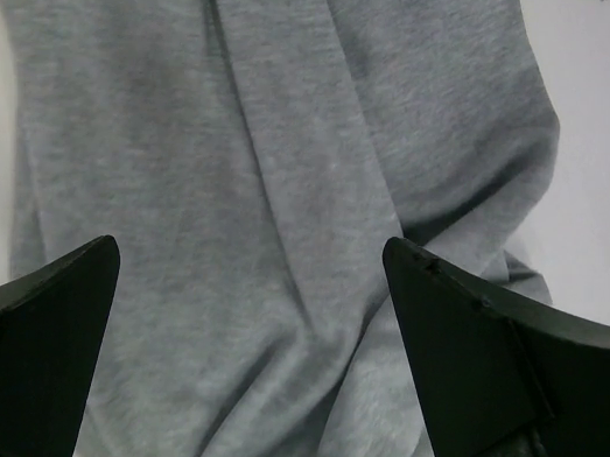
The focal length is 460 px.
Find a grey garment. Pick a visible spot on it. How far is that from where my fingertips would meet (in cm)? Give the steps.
Where the fingertips would meet: at (254, 253), depth ≈ 14.9 cm
Grey garment: at (265, 93), depth ≈ 18.5 cm
Forward = object depth - fingertip depth = 18.5 - 14.9 = 3.6 cm
Right of the fingertips ≈ 0.4 cm
Down from the fingertips ≈ -6.0 cm
Total distance = √(forward² + right² + down²) = √(3.6² + 0.4² + (-6.0)²) = 7.0 cm
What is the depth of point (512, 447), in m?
0.079
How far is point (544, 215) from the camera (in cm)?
22.5
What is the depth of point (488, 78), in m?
0.214
